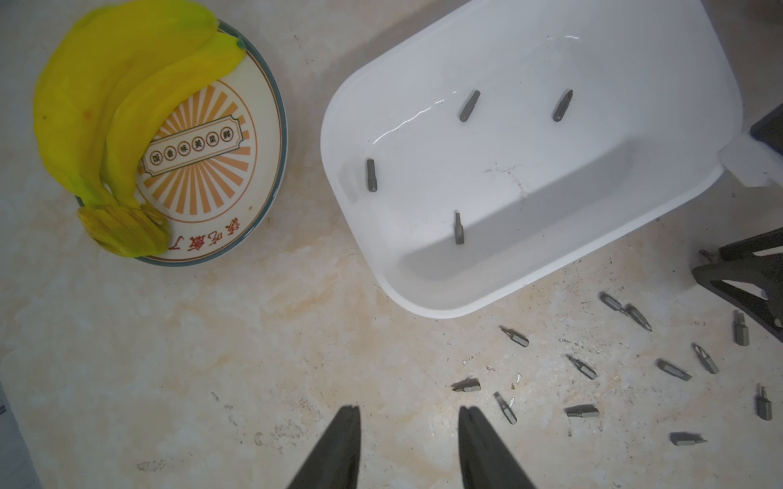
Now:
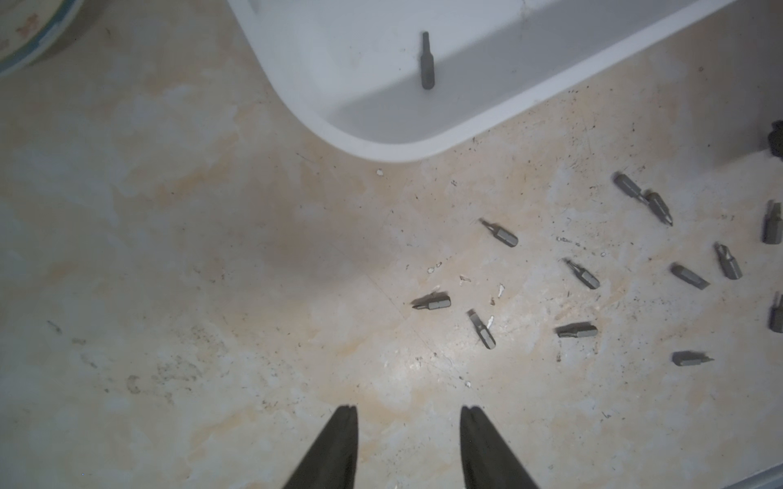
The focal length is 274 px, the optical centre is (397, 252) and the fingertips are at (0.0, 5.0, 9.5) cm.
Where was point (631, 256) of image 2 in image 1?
[621, 353]
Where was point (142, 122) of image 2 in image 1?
[282, 268]
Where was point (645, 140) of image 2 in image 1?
[621, 269]
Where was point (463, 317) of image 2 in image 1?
[490, 397]
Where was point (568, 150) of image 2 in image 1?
[562, 278]
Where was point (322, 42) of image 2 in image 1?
[392, 220]
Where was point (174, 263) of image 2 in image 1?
[292, 355]
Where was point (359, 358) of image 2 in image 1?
[413, 427]
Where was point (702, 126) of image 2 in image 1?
[665, 258]
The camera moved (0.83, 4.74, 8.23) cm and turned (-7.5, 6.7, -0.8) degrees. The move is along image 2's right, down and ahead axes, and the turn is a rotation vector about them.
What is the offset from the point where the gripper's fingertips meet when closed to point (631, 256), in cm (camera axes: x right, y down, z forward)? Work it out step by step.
Same point in image 1: (621, 353)
Lens distortion: small
Without the rotation = (621, 353) rotated by (7.5, -6.7, 0.8) degrees = (564, 310)
Parallax in x = 564 - 631 = -67 px
Pixels from centre = 564 - 397 = 167 px
Depth = (focal length * move right - pixels from centre * move ahead) / parallax = (274 * 0.83 - 167 * 8.23) / (-67) = (227.42 - 1374.41) / (-67) = -1146.99 / (-67) = 17.1 cm
Right of the camera = (x - centre x) * depth / focal length = (631 - 397) * 17.1 / 274 = 14.6 cm
Down from the camera = (y - centre y) * depth / focal length = (256 - 252) * 17.1 / 274 = 0.2 cm
Offset = (right, down, depth) - fingertips = (14.6, 0.2, 17.1) - (0.0, 5.0, 9.5) = (14.6, -4.8, 7.6) cm
Between the fingers? no
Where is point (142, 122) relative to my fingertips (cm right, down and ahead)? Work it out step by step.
Same point in image 1: (282, 268)
Lens distortion: small, but non-square pixels can throw off triangulation
Depth by eye: about 15.2 cm
Right of the camera: about -14.2 cm
Down from the camera: about -6.8 cm
Offset = (right, down, depth) - fingertips = (-14.2, -6.8, 15.2) - (0.0, 5.0, 9.5) = (-14.2, -11.8, 5.7) cm
Between the fingers? no
